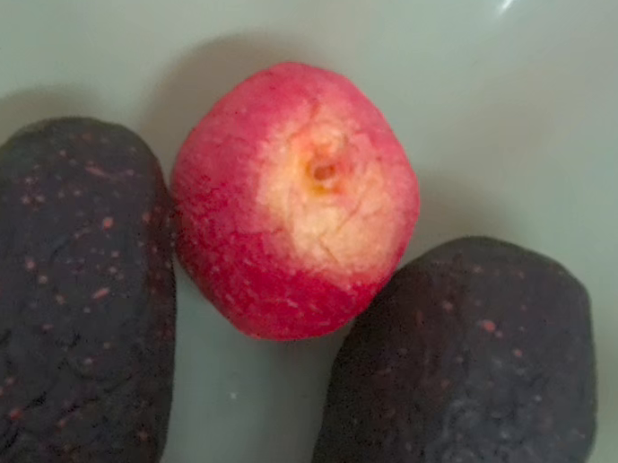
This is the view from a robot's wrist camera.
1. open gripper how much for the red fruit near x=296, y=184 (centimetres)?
4.8
